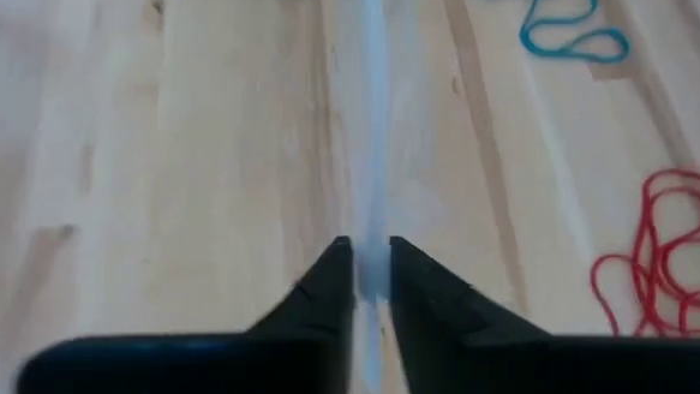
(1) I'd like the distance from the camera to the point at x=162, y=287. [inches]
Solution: 9.2 in
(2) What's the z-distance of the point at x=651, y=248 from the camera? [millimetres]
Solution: 231 mm
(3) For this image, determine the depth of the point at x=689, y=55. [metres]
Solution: 0.270 m
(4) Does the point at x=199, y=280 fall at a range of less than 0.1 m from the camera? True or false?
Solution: false
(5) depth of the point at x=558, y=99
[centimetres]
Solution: 26.4 cm
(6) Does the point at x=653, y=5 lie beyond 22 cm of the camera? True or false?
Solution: true
